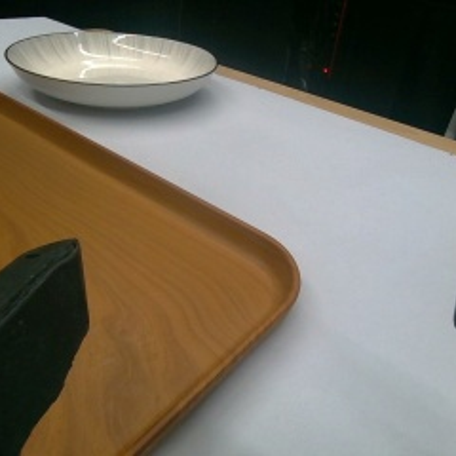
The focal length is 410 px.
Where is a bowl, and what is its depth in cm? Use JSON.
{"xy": [105, 69], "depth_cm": 41.3}
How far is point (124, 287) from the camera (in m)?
0.173
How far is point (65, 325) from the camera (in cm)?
7.5
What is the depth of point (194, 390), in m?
0.126
